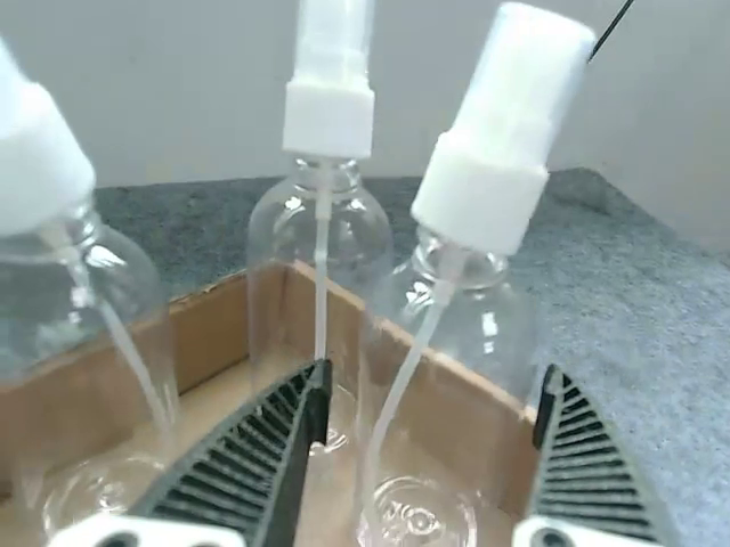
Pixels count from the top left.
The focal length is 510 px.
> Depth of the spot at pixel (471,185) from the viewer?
Somewhere near 3.4 inches.
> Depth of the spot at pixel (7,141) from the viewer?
Somewhere near 3.1 inches.
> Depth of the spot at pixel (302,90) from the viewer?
Somewhere near 4.8 inches.
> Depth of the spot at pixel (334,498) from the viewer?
Somewhere near 6.7 inches.
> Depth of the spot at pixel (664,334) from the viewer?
Somewhere near 10.6 inches.
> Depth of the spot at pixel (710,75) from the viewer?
Somewhere near 16.3 inches.
